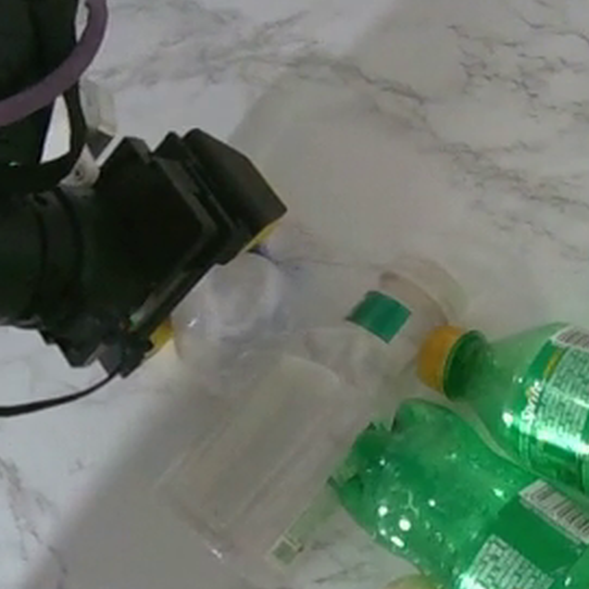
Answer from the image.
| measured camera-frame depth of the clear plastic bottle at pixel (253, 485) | 36.1 cm. |
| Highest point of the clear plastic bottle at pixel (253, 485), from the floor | 4.8 cm. |
